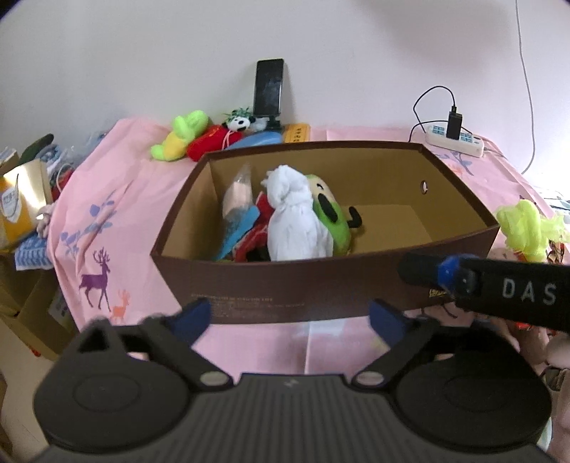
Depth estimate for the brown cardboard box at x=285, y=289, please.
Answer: Looks like 21.5 centimeters.
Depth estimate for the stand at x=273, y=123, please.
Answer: Looks like 68.1 centimeters.
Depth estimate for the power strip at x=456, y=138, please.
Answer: Looks like 56.6 centimeters.
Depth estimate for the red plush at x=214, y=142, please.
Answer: Looks like 60.1 centimeters.
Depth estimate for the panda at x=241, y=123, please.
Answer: Looks like 62.1 centimeters.
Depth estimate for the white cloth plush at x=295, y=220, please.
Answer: Looks like 25.8 centimeters.
